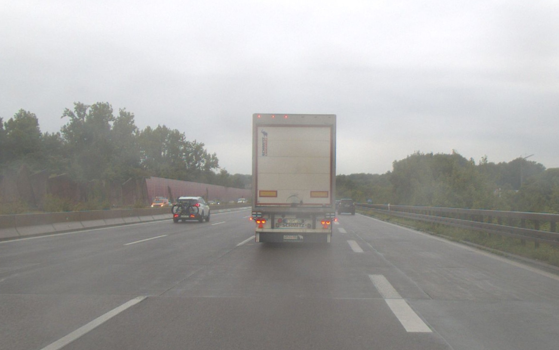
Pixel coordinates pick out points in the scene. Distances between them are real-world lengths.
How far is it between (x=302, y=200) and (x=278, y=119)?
2.37 m

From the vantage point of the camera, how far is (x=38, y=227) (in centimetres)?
2768

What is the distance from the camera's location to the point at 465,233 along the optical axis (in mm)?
25652

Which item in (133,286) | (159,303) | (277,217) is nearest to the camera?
(159,303)

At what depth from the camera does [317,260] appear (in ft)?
55.9

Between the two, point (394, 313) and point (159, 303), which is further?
point (159, 303)

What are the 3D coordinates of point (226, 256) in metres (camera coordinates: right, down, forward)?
(-1.38, 2.02, 18.15)

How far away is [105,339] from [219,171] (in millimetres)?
13025

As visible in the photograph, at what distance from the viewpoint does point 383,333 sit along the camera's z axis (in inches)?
311

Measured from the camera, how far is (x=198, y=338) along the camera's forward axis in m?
7.57

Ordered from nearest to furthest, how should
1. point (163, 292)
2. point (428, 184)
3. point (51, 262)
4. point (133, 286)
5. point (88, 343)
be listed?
point (88, 343) < point (163, 292) < point (133, 286) < point (51, 262) < point (428, 184)

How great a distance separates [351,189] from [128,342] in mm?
13656

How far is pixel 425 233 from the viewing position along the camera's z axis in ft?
102

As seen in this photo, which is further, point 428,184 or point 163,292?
point 428,184

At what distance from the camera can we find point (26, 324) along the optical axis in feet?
28.0

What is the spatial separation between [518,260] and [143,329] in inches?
478

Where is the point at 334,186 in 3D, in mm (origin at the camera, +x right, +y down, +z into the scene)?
(1609, 312, 20345)

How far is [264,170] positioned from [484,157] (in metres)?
41.4

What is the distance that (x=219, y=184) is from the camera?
805 inches

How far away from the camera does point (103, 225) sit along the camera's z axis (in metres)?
35.8

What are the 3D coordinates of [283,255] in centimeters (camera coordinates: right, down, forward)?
(11, 205, 1842)

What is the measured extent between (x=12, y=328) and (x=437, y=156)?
73.2 m

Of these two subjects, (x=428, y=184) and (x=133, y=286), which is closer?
(x=133, y=286)
